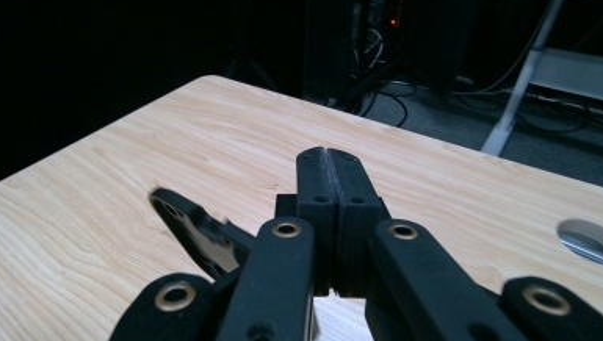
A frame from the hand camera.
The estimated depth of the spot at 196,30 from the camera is 1.004 m.
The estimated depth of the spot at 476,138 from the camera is 1.465 m.
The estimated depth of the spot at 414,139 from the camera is 0.424 m.
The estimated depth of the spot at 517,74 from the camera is 1.604 m.
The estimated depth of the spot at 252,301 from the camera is 0.053 m.
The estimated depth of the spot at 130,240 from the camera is 0.315 m.
